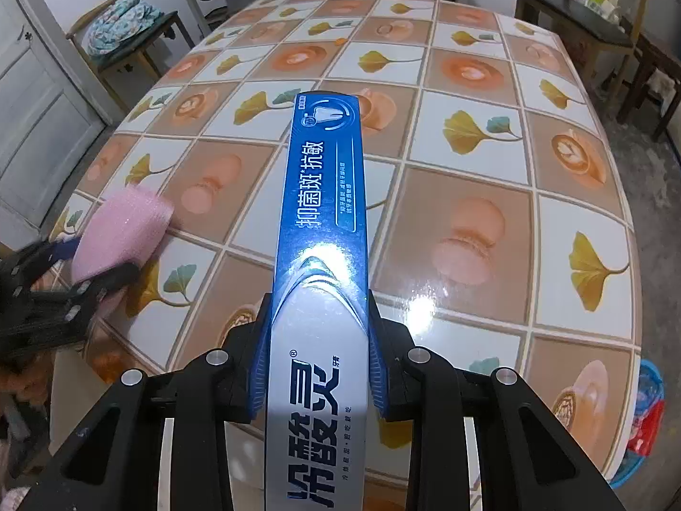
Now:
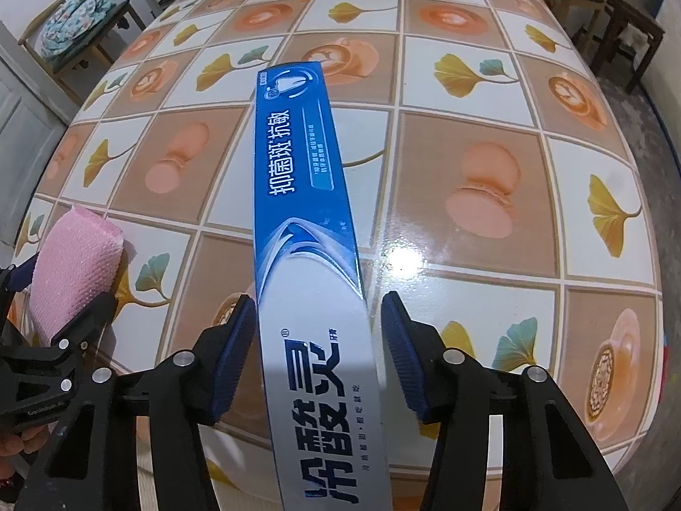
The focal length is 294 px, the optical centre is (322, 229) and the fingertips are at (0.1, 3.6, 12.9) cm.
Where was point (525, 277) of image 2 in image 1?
[493, 321]
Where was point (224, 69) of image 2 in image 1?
[259, 107]
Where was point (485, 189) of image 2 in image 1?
[469, 240]
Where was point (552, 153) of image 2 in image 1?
[540, 210]
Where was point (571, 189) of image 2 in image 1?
[553, 245]
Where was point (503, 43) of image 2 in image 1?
[515, 99]
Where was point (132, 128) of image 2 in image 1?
[173, 148]
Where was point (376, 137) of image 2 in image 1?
[380, 188]
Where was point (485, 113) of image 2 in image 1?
[483, 170]
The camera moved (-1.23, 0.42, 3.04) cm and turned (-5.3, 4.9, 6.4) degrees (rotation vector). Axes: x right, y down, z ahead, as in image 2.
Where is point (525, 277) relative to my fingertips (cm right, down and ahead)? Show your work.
In image 1: (493, 321)
Lens distortion: too large to triangulate
Depth by eye ≈ 11.6 cm
Right of the camera ≈ 9.8 cm
Down from the camera ≈ 2.3 cm
Offset = (right, down, depth) - fingertips = (9.8, 2.3, 11.6) - (0.1, 3.6, 12.9) = (9.7, -1.3, -1.3) cm
Between the fingers? no
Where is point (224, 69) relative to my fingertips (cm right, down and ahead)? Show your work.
In image 1: (259, 107)
Lens distortion: too large to triangulate
Depth by eye ≈ 21.8 cm
Right of the camera ≈ -8.6 cm
Down from the camera ≈ -13.9 cm
Offset = (right, down, depth) - fingertips = (-8.6, -13.9, 21.8) - (0.1, 3.6, 12.9) = (-8.7, -17.5, 8.9) cm
Between the fingers? no
